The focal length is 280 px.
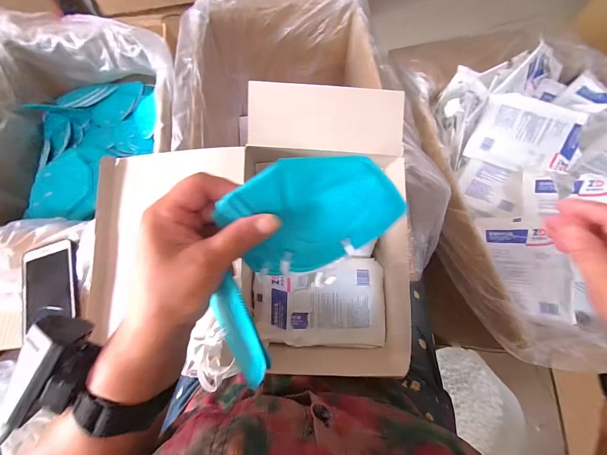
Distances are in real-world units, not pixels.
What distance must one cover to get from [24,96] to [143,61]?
1.162 feet

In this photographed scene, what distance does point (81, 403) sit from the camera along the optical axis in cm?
19.0

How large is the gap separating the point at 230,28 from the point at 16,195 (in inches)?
26.70

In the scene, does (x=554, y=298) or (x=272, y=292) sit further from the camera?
(x=554, y=298)

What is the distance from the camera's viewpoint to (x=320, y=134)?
35.1 centimetres

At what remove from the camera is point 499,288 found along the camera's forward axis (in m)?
0.468

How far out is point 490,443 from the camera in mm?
662

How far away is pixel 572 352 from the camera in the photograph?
0.407 m

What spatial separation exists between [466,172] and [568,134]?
166 mm

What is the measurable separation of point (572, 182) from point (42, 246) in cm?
91.8

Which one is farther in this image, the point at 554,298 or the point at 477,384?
the point at 477,384

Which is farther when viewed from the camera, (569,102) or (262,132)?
(569,102)

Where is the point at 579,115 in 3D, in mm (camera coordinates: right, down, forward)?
(489, -198, 492)

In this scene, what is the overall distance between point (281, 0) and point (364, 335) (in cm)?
81.7

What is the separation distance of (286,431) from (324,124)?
31.2 centimetres

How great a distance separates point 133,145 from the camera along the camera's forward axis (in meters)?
0.716

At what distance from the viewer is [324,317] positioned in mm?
406

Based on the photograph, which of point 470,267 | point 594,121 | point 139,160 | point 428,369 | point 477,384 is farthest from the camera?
point 477,384

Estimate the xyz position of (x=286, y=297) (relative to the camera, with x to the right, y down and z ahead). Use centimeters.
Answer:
(-2.4, 10.3, 40.6)

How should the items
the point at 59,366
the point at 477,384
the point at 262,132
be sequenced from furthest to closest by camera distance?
1. the point at 477,384
2. the point at 262,132
3. the point at 59,366

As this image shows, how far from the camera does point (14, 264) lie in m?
0.464

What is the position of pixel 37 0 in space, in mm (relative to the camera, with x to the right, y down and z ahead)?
(-871, -745, 910)

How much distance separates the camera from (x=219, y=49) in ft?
2.576
